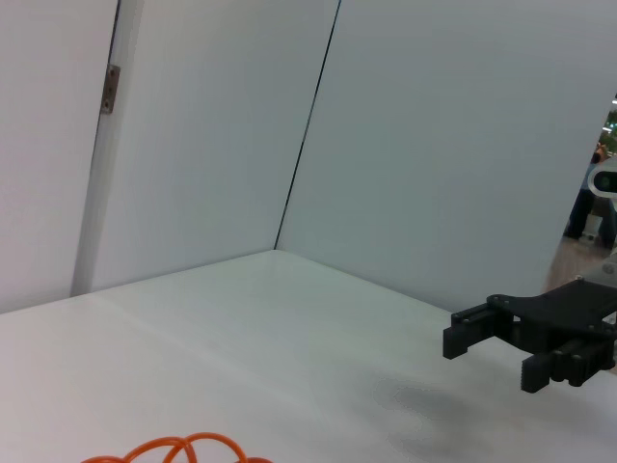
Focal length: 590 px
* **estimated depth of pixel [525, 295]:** 85.4cm
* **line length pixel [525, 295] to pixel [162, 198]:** 53.2cm
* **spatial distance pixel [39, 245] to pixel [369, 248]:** 52.3cm
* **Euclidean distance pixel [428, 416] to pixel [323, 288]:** 31.8cm
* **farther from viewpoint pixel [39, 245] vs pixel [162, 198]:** pixel [162, 198]
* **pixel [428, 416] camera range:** 53.2cm
